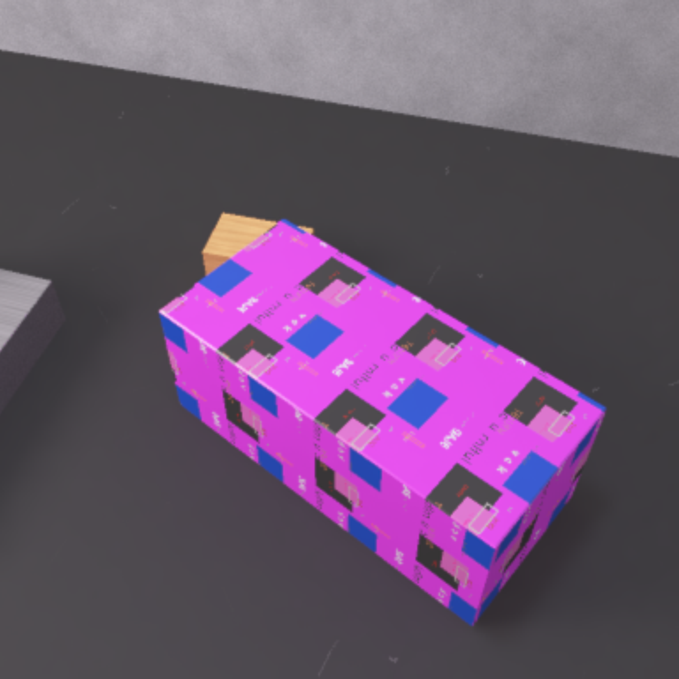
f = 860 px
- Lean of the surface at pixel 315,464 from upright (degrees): 0
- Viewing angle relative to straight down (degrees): 41
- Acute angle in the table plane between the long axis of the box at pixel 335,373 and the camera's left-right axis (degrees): 40
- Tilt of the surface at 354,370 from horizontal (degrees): 0
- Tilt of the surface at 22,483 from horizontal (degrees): 0
